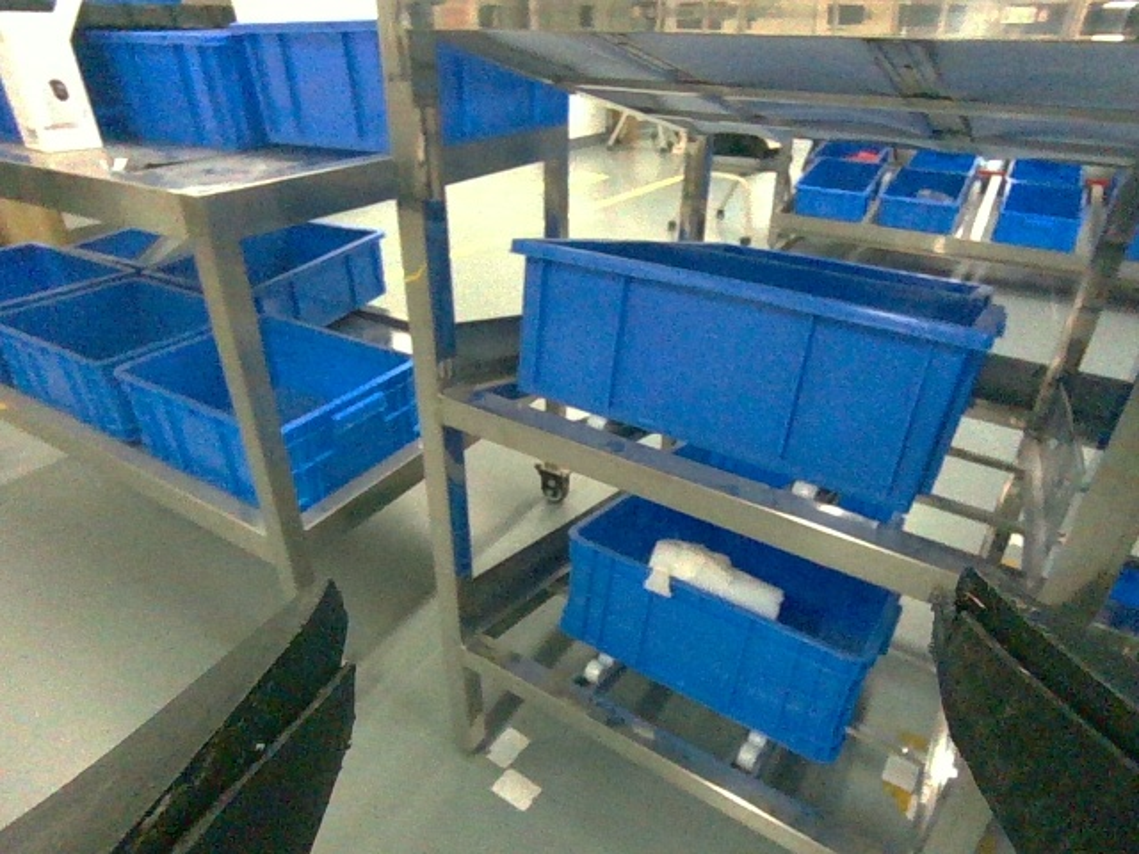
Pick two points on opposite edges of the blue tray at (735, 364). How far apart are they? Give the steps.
Actual size ≈ 45.3 cm
Edge pixels: (524, 330), (966, 403)
Size in pixels = sqrt((966 - 524)^2 + (403 - 330)^2) = 448 px
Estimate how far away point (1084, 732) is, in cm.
7.3
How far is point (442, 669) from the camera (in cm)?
136.7
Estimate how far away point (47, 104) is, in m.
1.14
